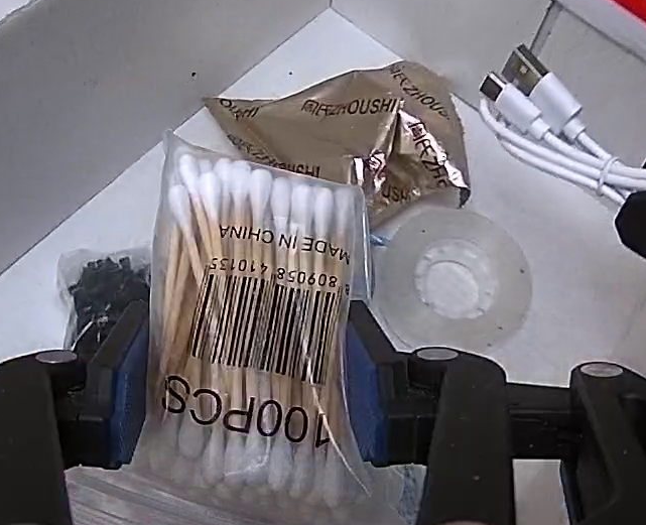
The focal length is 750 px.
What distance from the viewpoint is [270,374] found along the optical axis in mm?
140

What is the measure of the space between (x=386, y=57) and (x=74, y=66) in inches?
6.28

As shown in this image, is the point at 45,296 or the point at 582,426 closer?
the point at 582,426

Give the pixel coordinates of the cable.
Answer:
[546,115]

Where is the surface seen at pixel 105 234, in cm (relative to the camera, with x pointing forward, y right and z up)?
(27.9, -8.2, 1.0)

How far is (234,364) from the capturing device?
0.140 m

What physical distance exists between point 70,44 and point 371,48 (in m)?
0.161

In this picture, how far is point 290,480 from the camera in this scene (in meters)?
0.136

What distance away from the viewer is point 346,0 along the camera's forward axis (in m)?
0.330

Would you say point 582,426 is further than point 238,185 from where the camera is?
No

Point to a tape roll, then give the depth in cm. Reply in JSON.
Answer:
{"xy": [456, 281], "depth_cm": 28.6}

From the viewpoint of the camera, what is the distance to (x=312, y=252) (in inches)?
5.97

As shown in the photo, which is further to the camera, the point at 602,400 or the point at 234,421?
the point at 234,421

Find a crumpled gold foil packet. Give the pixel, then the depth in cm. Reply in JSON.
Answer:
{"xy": [355, 125], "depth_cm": 27.5}

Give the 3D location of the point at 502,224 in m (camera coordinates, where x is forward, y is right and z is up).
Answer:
(0.302, 0.073, 0.014)

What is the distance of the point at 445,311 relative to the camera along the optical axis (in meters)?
0.281

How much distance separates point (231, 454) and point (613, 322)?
0.649 feet

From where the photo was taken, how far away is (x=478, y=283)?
287mm

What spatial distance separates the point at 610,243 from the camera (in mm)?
301

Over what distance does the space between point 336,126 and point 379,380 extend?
17.7 centimetres
